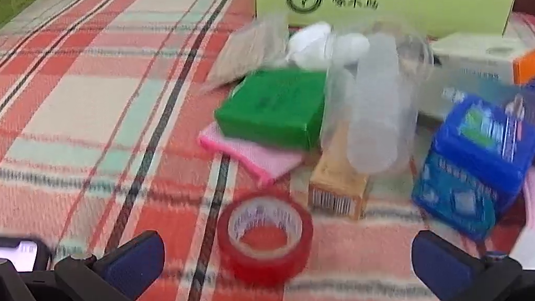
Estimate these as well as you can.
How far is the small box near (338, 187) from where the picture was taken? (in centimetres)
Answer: 20.1 centimetres.
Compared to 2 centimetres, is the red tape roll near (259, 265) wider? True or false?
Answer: True.
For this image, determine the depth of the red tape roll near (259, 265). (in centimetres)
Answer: 16.7 centimetres.
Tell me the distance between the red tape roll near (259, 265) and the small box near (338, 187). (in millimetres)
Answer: 60 millimetres.
